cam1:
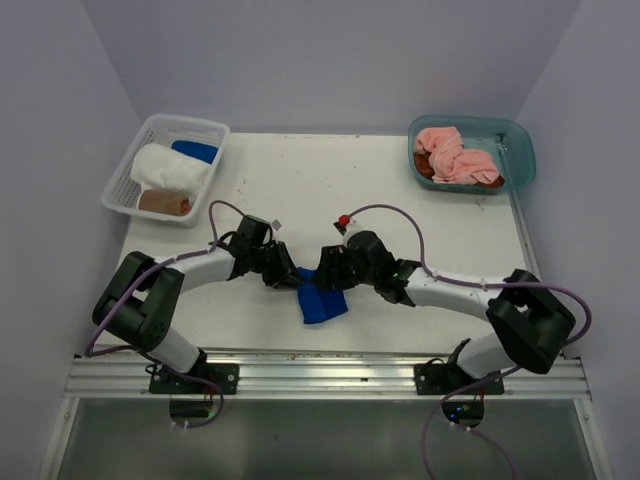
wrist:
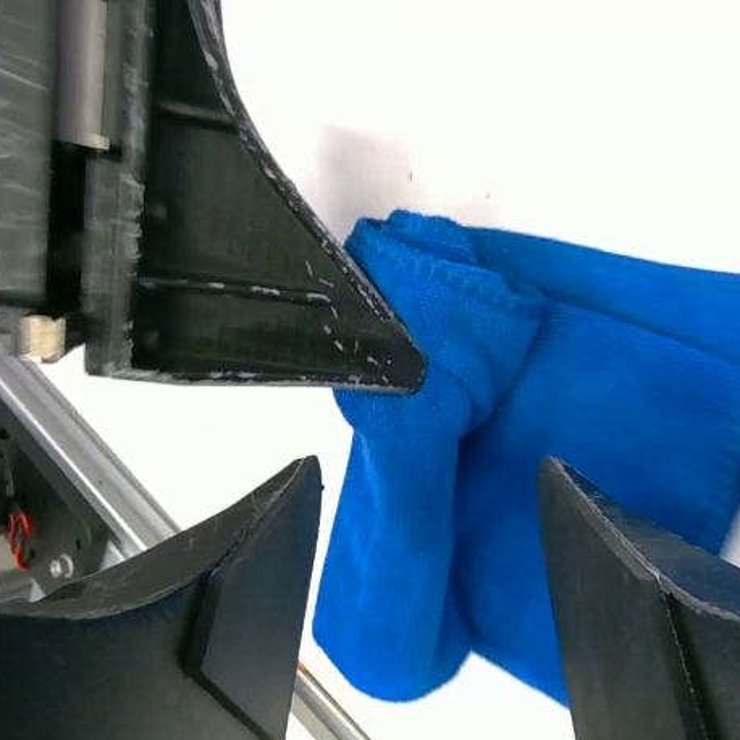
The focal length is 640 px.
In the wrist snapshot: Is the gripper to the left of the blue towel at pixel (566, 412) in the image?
Yep.
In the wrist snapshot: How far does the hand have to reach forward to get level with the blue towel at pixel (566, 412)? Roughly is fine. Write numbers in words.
Four centimetres.
